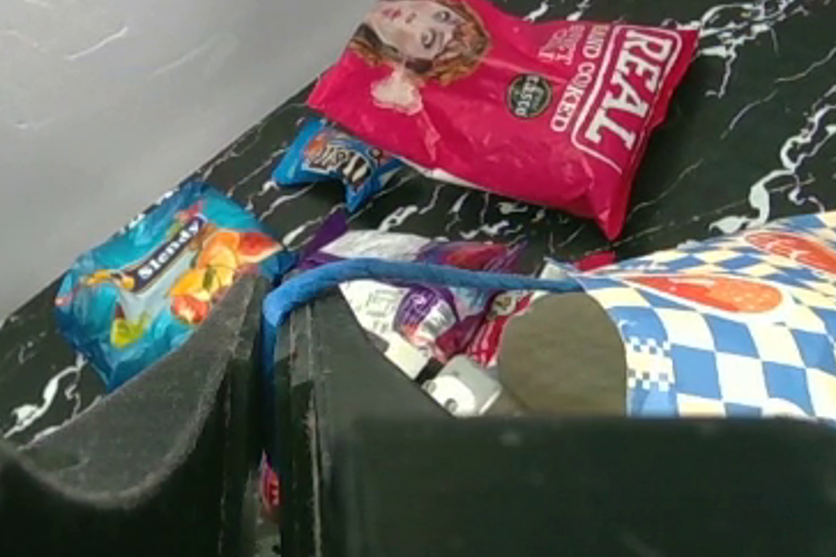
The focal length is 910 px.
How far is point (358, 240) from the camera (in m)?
0.652
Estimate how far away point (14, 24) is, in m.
0.725
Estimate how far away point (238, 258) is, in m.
0.661
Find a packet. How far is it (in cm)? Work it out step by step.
Pixel: (134, 293)
Endpoints: (71, 342), (251, 214)
Span in pixels = sqrt((251 - 71)**2 + (342 - 214)**2) = 221 px
Physical span ~ 16.7 cm
Depth = focal length * physical span / span in pixels = 910 * 16.7 / 221 = 68.8 cm
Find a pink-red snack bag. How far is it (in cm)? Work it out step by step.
Pixel: (523, 109)
Endpoints: (360, 26), (650, 132)
Span in pixels = sqrt((650 - 360)**2 + (132 - 26)**2) = 309 px
Physical span ~ 21.7 cm
Depth = focal length * physical span / span in pixels = 910 * 21.7 / 309 = 63.9 cm
